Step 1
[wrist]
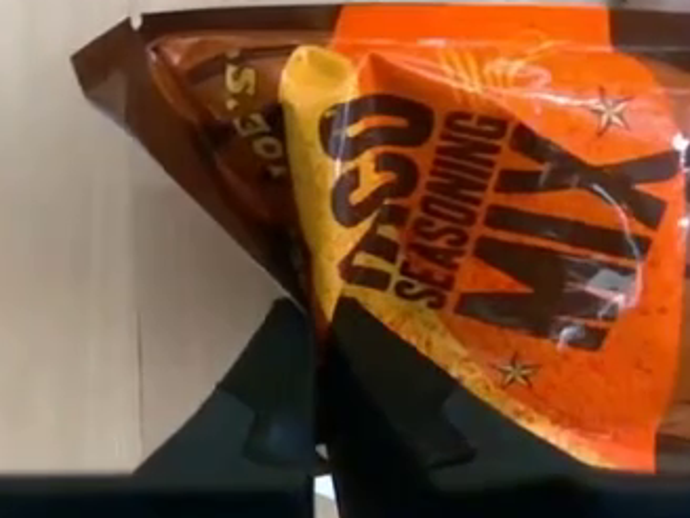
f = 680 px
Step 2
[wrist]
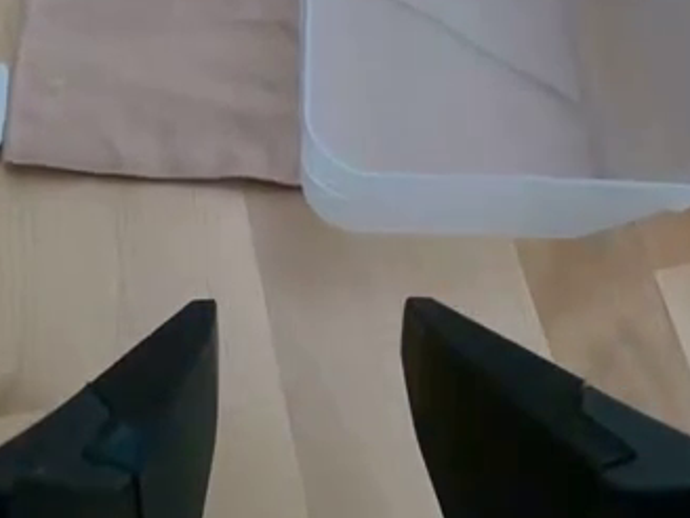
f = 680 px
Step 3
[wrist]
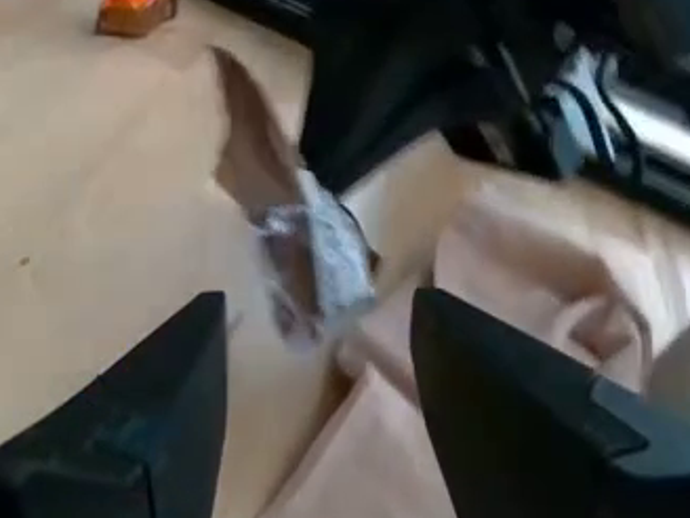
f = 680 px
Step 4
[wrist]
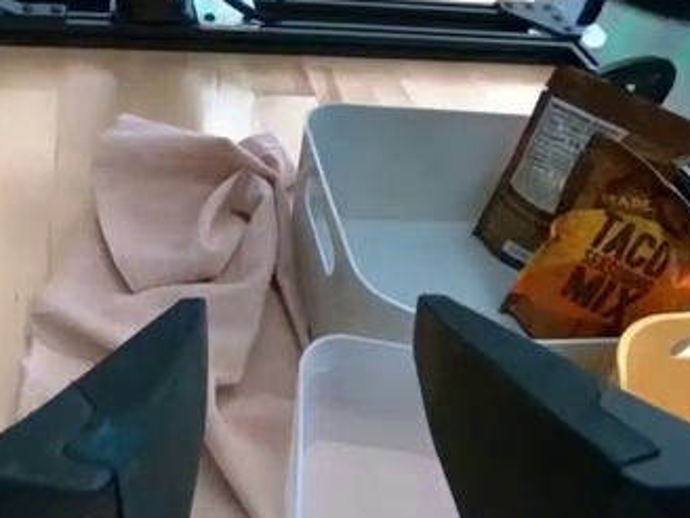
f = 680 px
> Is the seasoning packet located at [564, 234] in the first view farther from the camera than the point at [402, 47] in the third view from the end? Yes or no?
No.
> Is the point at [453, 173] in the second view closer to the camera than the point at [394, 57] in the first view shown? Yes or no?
No.
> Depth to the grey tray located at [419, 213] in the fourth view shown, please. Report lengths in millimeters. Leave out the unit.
425
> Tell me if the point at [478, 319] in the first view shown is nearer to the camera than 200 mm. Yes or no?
Yes.
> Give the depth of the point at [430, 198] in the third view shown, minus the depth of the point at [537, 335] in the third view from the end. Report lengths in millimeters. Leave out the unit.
174
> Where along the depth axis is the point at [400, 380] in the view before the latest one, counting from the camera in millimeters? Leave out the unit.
297
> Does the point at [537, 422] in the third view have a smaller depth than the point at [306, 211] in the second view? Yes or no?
Yes.
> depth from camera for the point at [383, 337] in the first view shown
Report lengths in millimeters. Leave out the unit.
90
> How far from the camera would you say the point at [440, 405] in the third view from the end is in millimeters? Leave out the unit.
93
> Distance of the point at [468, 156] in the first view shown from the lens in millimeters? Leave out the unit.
93
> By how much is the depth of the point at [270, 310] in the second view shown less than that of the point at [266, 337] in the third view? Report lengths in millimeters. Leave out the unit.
60
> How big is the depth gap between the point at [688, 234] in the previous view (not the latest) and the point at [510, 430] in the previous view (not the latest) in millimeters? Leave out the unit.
456
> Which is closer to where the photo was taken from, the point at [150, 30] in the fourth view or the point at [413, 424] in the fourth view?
point at [413, 424] in the fourth view
